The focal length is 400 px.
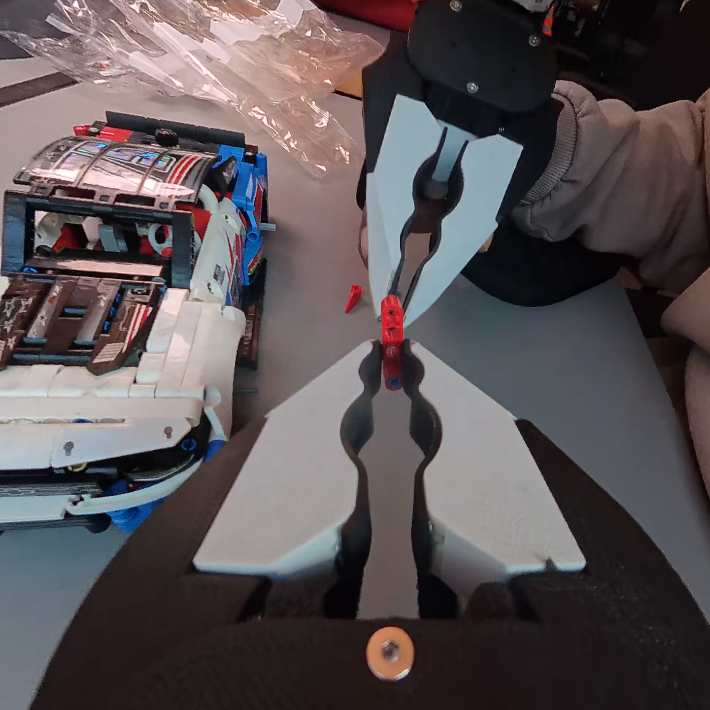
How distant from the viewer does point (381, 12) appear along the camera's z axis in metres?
0.850

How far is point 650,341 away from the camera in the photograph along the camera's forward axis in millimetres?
293

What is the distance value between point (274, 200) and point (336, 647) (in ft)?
1.182

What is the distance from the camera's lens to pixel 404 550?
0.162 meters

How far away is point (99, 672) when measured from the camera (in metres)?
0.052

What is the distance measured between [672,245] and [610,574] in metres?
0.354

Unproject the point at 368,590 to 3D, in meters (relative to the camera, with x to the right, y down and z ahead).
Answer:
(0.006, 0.094, 0.150)

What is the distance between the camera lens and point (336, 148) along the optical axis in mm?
442

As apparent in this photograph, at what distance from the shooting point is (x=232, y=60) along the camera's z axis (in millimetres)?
496

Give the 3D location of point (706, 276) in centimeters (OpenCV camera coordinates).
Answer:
(22.7, -5.0, 23.7)

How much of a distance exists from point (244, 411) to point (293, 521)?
0.140m

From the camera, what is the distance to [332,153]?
1.419ft

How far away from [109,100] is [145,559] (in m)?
0.528

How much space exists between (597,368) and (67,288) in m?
0.300

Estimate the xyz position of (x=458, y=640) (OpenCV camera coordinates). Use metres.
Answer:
(0.014, 0.037, 0.048)

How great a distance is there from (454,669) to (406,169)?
183 mm

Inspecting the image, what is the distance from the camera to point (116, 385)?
0.149 meters

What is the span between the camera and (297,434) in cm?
9.1
